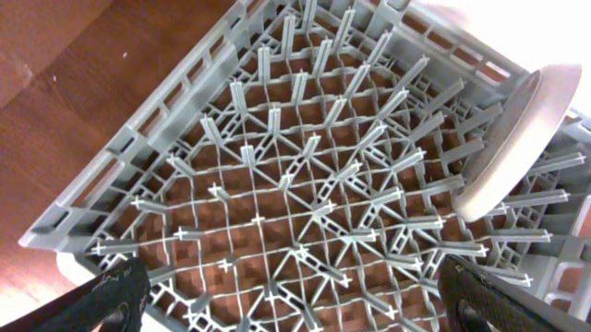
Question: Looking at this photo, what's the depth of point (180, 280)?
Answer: About 36.0 centimeters from the camera.

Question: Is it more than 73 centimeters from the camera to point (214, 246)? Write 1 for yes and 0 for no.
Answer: 0

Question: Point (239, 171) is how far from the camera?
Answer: Approximately 39.3 centimeters.

